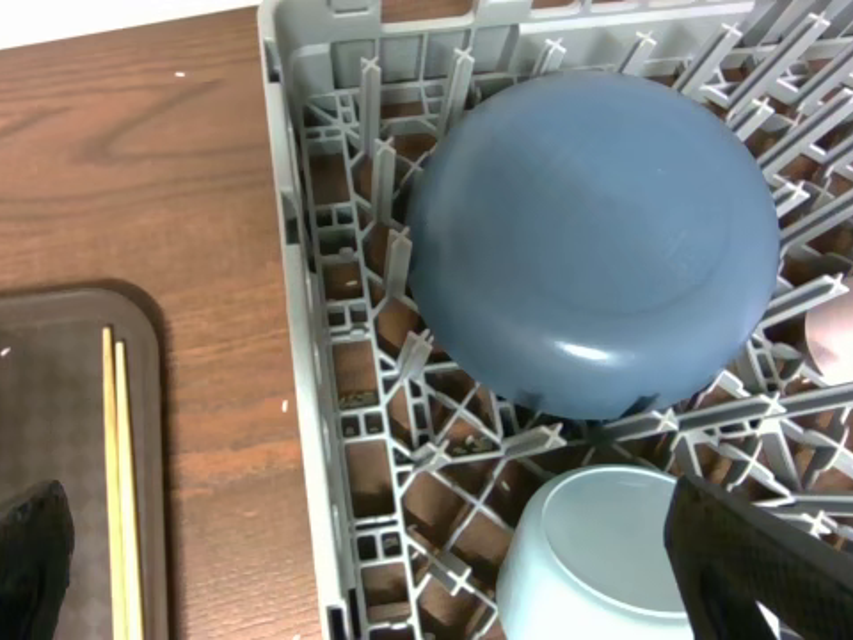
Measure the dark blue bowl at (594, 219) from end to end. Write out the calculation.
Actual size: about 17.9 cm
Endpoints: (414, 246), (777, 246)
Size in the image = 777 - 414 = 363 px
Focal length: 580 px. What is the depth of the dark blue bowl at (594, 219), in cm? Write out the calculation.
Depth = focal length * actual size / size in the image = 580 * 17.9 / 363 = 28.6 cm
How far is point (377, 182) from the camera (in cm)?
33.2
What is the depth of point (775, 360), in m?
0.354
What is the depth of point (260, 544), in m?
0.330
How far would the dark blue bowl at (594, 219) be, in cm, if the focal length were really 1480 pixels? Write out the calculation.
Depth = focal length * actual size / size in the image = 1480 * 17.9 / 363 = 73.0 cm
